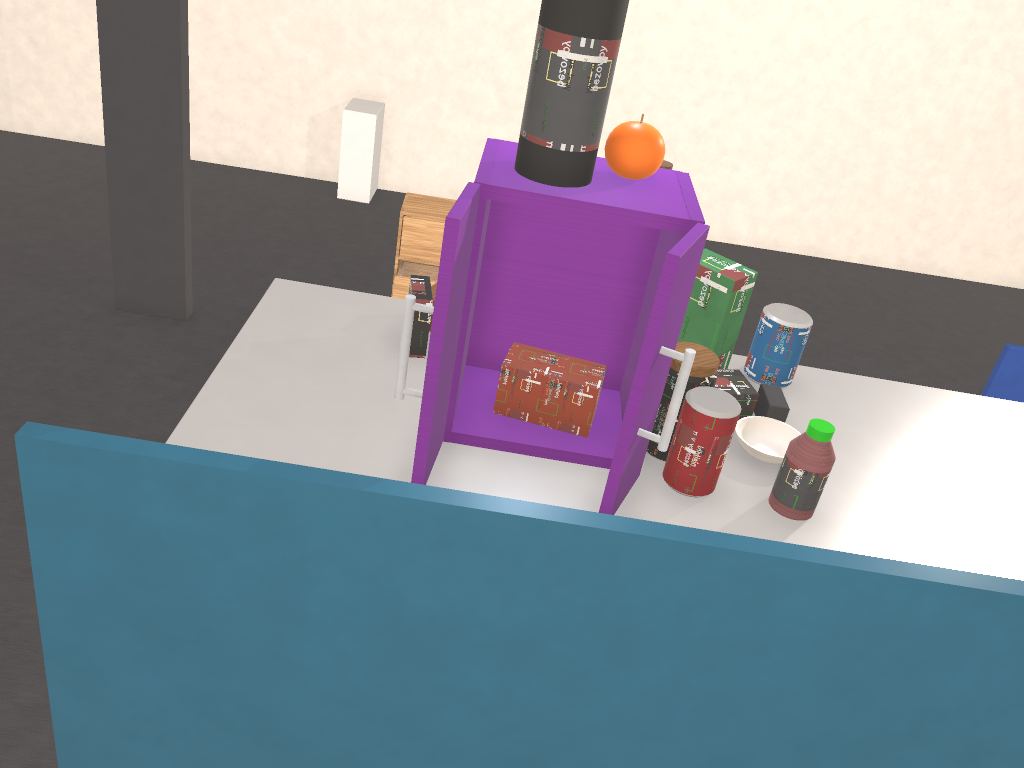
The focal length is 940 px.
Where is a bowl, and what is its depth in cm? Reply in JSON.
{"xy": [765, 437], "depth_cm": 126.7}
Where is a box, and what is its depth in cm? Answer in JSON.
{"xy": [421, 319], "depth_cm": 128.2}
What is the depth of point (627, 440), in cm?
99.9
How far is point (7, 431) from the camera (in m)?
2.475
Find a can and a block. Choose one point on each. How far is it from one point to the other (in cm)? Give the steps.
Can: at (778, 344), depth ≈ 136.5 cm
Block: at (771, 403), depth ≈ 127.2 cm
Difference across the image ≈ 9.1 cm
Depth difference = 136.5 - 127.2 = 9.3 cm
Straight-line distance = √(difference across the image² + depth difference²) = √(9.1² + 9.3²) = 13.0 cm
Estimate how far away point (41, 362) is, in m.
2.776
